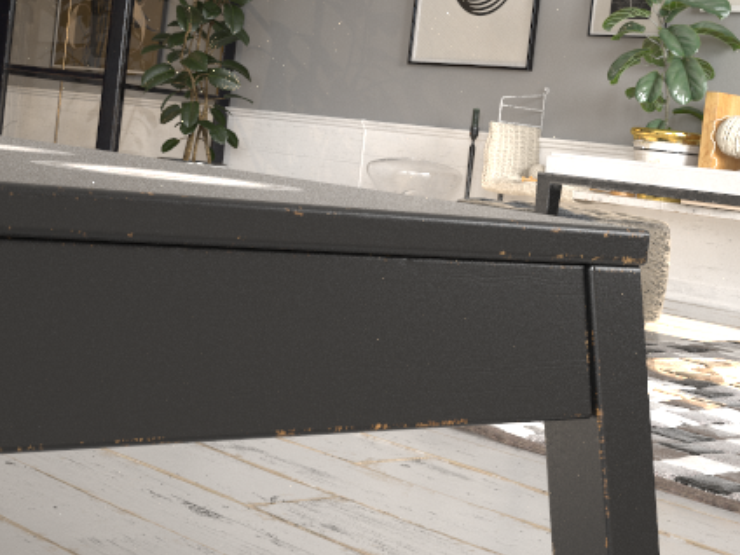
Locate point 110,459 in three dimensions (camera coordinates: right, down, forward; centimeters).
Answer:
(-36, 26, 224)

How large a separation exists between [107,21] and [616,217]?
3.61 m

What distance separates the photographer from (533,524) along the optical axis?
2089 mm

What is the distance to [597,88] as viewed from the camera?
21.3 ft

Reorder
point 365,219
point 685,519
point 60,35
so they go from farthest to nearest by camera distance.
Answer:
point 60,35 → point 685,519 → point 365,219

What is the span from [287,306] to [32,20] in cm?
728

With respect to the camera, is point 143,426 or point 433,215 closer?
point 143,426

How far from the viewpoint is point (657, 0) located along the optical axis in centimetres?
573

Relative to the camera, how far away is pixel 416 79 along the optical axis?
24.2 ft

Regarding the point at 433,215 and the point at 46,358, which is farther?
the point at 433,215

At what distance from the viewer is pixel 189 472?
2204 mm

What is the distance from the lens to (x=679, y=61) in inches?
228

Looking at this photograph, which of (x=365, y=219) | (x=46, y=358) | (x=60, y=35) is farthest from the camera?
(x=60, y=35)

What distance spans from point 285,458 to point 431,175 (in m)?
4.49

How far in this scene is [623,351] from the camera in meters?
0.74

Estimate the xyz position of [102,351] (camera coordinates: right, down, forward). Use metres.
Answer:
(-0.09, 0.03, 0.56)

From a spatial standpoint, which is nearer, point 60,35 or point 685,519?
point 685,519

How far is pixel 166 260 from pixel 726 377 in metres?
3.20

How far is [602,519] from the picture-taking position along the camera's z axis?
0.73 meters

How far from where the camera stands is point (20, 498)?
1.97 meters

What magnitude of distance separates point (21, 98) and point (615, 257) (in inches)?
283

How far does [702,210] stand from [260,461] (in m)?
3.68

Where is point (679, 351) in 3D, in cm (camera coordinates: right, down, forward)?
(83, 20, 411)
